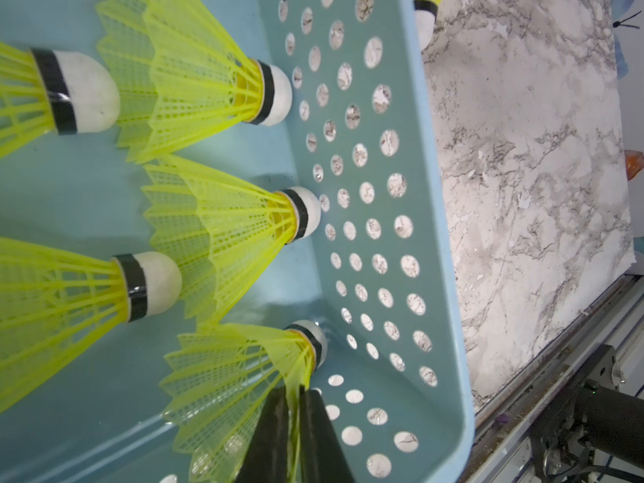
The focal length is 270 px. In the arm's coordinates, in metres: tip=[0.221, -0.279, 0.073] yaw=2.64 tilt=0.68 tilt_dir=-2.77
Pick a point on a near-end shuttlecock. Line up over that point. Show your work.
Near-end shuttlecock: pixel (224, 225)
Going straight down, the gripper lands at: (243, 351)
Error right in the image ~ -0.017 m
Error up in the image ~ 0.059 m
Image right, in the arm's axes = (cos(yaw), sin(yaw)) = (cos(2.64), sin(2.64)) = (-0.877, 0.481)
Image up, in the arm's axes = (-sin(yaw), cos(yaw)) = (-0.481, -0.877)
Move = error right * image right + error up * image up = -0.017 * (-0.877, 0.481) + 0.059 * (-0.481, -0.877) = (-0.013, -0.060) m
New position = tip + move = (0.221, -0.279) + (-0.013, -0.060) = (0.208, -0.339) m
Length of the move = sqrt((-0.013)**2 + (-0.060)**2) = 0.061 m
Already lined up (within 0.02 m)? 0.061 >= 0.02, so no
